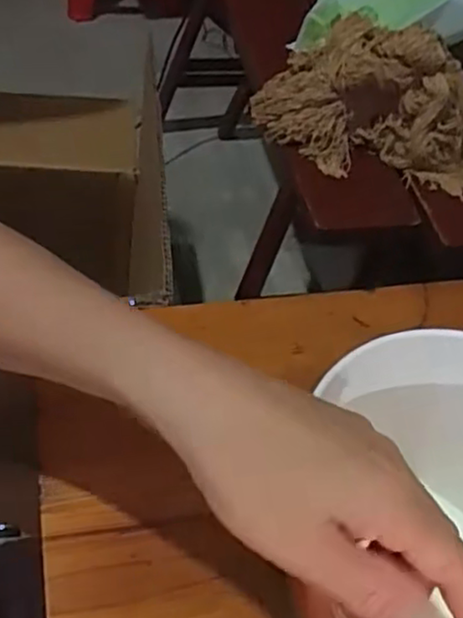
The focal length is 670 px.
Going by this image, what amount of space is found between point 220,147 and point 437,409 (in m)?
1.48

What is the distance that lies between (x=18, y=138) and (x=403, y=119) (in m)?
0.60

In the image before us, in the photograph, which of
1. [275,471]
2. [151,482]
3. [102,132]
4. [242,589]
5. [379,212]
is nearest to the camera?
[275,471]

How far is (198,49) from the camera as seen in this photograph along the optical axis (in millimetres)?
1976

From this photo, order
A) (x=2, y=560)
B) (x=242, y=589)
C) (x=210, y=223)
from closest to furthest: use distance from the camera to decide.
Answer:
(x=242, y=589) → (x=2, y=560) → (x=210, y=223)

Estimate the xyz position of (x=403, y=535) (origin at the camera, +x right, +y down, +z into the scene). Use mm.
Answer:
(59, 78, 232)

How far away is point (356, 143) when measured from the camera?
1.01 meters

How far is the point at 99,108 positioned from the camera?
1.14 metres

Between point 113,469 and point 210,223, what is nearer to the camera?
point 113,469

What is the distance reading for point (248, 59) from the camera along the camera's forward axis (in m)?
2.13

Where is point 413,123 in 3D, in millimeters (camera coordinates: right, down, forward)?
(258, -264, 965)

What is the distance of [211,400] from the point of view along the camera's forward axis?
0.24 metres

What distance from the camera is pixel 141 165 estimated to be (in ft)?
3.41

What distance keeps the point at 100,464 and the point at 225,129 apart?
1564 mm

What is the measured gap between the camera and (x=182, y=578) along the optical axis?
15.11 inches

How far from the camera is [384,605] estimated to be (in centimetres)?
23.6

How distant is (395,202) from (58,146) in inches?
20.97

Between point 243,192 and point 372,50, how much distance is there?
81.7 centimetres

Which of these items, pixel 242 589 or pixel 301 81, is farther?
pixel 301 81

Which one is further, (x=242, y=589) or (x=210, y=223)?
(x=210, y=223)

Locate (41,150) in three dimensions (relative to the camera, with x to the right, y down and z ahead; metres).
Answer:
(-0.303, -0.253, 1.052)

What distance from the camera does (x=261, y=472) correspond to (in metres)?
0.23

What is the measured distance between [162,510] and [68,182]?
75.6 centimetres
